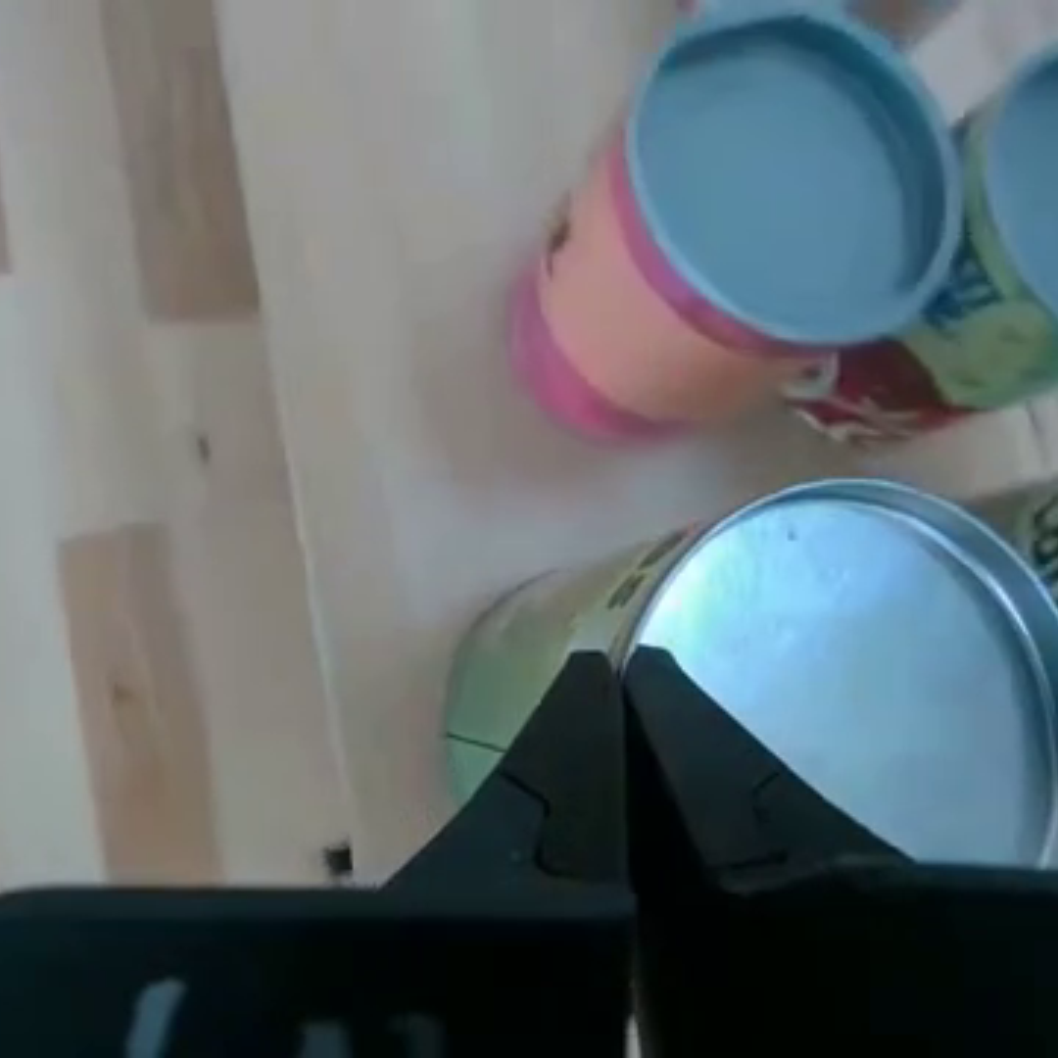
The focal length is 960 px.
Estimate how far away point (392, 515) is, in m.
0.222
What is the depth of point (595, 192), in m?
0.177
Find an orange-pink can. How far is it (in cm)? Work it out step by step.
Pixel: (750, 245)
Opposite edges: (603, 156), (885, 331)
Size in the image = sqrt((885 - 603)^2 + (331 - 156)^2) = 332 px
Actual size: about 5.8 cm
Distance = focal length * actual size / size in the image = 960 * 5.8 / 332 = 16.8 cm
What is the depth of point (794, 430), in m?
0.253
